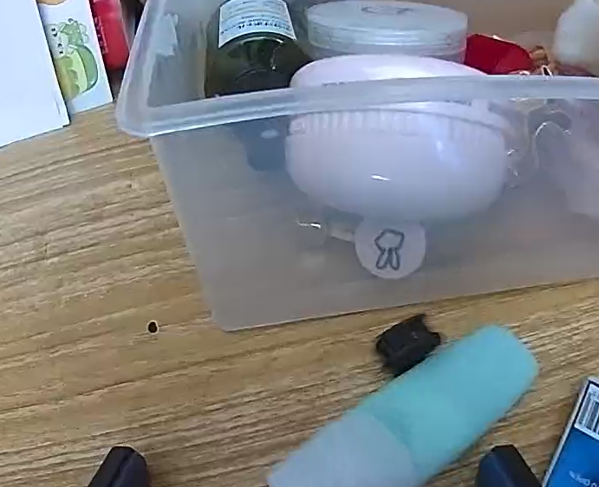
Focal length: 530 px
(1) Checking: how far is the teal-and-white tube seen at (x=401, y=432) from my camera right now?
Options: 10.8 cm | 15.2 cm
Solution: 10.8 cm
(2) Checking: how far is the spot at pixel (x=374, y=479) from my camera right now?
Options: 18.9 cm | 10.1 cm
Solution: 10.1 cm
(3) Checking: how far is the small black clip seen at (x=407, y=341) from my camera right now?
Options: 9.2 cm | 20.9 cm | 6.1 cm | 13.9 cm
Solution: 13.9 cm
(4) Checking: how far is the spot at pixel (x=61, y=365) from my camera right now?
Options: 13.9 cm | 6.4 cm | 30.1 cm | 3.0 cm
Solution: 13.9 cm
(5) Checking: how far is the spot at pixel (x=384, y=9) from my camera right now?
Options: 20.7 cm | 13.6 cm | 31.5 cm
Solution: 20.7 cm
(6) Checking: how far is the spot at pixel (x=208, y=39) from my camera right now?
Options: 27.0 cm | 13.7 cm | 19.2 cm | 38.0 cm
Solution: 19.2 cm
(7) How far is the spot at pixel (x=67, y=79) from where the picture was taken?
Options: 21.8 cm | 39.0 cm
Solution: 21.8 cm
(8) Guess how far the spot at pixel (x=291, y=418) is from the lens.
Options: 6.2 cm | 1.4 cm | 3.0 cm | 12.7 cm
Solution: 12.7 cm
